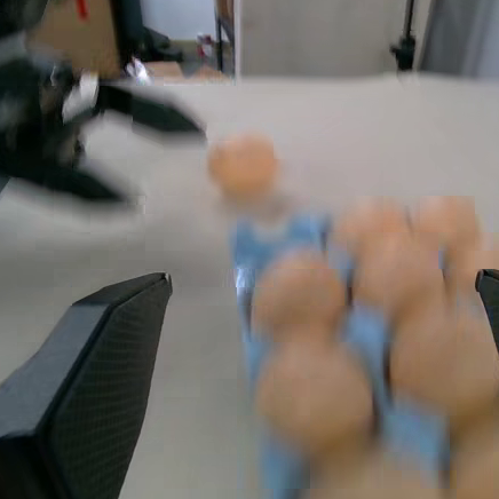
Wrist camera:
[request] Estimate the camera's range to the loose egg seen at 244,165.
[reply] Approx. 0.317 m
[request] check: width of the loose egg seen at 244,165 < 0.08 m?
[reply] Yes
